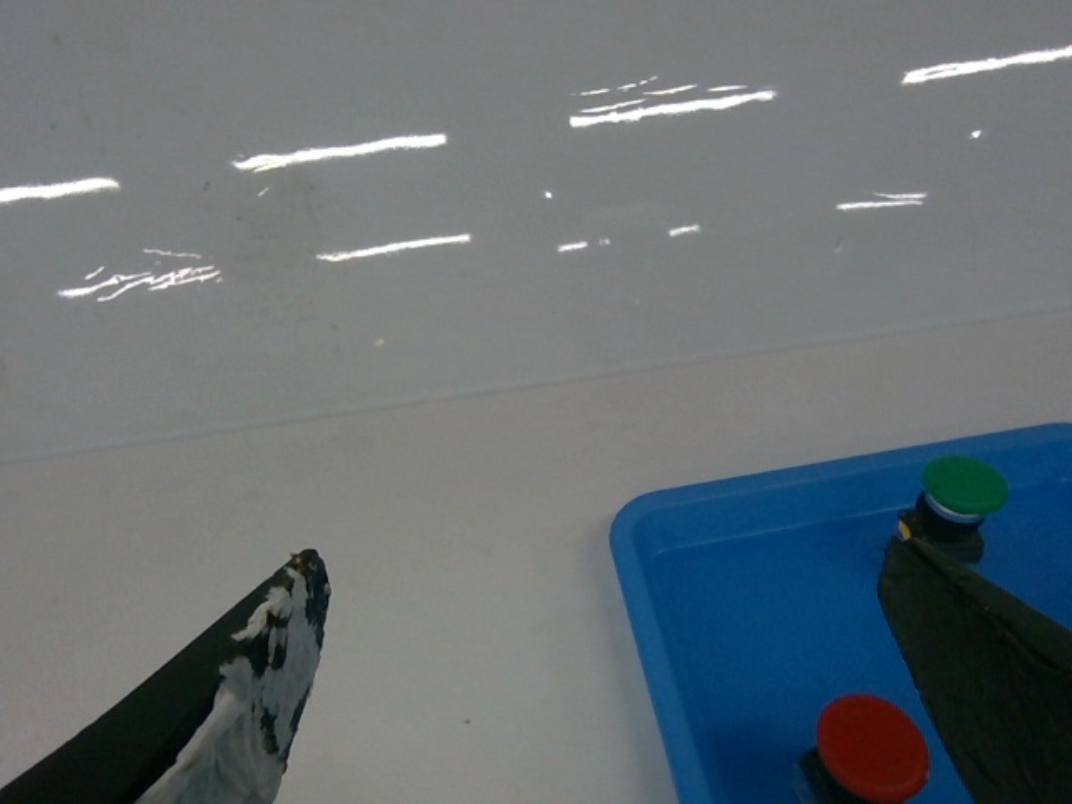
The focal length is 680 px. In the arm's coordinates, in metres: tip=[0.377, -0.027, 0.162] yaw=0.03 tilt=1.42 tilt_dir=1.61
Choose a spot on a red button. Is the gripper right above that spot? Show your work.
Red button: pixel (873, 749)
Going straight down, the gripper lands: below the image
Error right in the image: about 0.088 m
Error up in the image: about 0.045 m
Image right, in the arm's axes = (cos(yaw), sin(yaw)) = (cos(0.03), sin(0.03)) = (1.000, 0.030)
Image up, in the arm's axes = (-sin(yaw), cos(yaw)) = (-0.030, 1.000)
Move = error right * image right + error up * image up = 0.088 * (1.000, 0.030) + 0.045 * (-0.030, 1.000) = (0.087, 0.048) m
New position = tip + move = (0.377, -0.027) + (0.087, 0.048) = (0.464, 0.021) m
Distance to move = sqrt(0.087^2 + 0.048^2) = 0.099 m
Lined up (within 0.02 m)? 0.099 >= 0.02, so no
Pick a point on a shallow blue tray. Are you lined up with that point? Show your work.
Shallow blue tray: pixel (749, 573)
Going straight down, the gripper lands: below the image
Error right in the image: about 0.082 m
Error up in the image: about 0.179 m
Image right, in the arm's axes = (cos(yaw), sin(yaw)) = (cos(0.03), sin(0.03)) = (1.000, 0.030)
Image up, in the arm's axes = (-sin(yaw), cos(yaw)) = (-0.030, 1.000)
Move = error right * image right + error up * image up = 0.082 * (1.000, 0.030) + 0.179 * (-0.030, 1.000) = (0.077, 0.181) m
New position = tip + move = (0.377, -0.027) + (0.077, 0.181) = (0.454, 0.154) m
Distance to move = sqrt(0.077^2 + 0.181^2) = 0.197 m
Lined up (within 0.02 m)? 0.197 >= 0.02, so no
